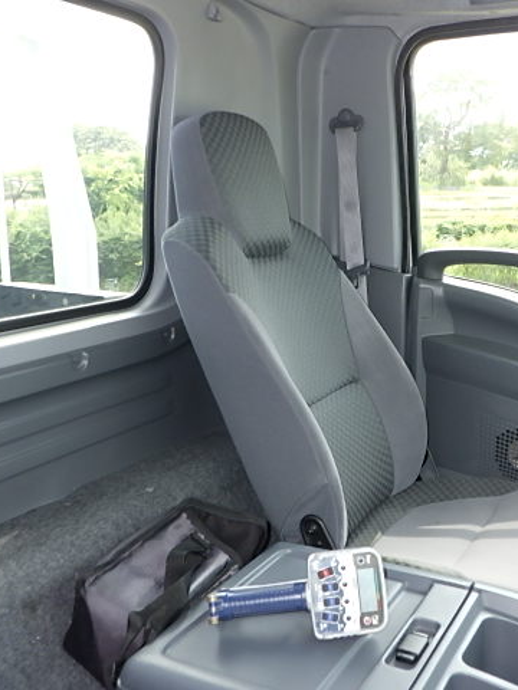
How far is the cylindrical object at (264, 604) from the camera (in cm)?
98.0
